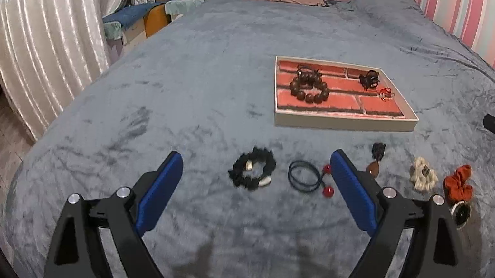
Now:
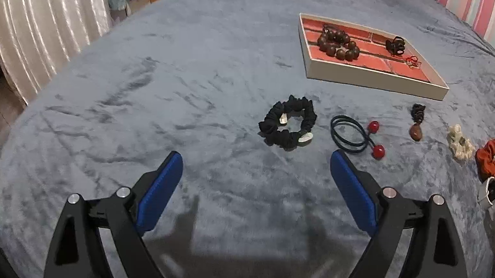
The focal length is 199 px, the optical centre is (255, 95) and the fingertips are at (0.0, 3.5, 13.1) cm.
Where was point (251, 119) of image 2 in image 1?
[223, 165]
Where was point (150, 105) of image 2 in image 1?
[146, 152]
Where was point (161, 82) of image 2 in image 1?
[154, 132]
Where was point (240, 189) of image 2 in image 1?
[214, 219]
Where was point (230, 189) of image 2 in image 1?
[206, 218]
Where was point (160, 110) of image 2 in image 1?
[154, 157]
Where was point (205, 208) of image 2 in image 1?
[189, 231]
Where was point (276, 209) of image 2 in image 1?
[238, 234]
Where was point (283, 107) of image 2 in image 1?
[248, 157]
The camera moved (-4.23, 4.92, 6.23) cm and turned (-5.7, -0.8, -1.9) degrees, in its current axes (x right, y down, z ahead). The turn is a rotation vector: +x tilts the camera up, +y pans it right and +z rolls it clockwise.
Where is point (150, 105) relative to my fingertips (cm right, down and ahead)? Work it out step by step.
In image 1: (146, 152)
Lens distortion: too large to triangulate
Depth ≈ 24.2 cm
Right of the camera ≈ -14.2 cm
Down from the camera ≈ 1.3 cm
From the fingertips = (right, down, depth) - fingertips = (-14.2, 1.3, 24.2) - (0.0, 3.5, 13.1) = (-14.2, -2.2, 11.1) cm
Between the fingers? no
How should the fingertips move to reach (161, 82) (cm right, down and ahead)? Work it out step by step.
In image 1: (154, 132)
Lens distortion: too large to triangulate
Depth ≈ 27.7 cm
Right of the camera ≈ -14.1 cm
Down from the camera ≈ -2.0 cm
From the fingertips = (right, down, depth) - fingertips = (-14.1, -2.0, 27.7) - (0.0, 3.5, 13.1) = (-14.1, -5.5, 14.6) cm
Between the fingers? no
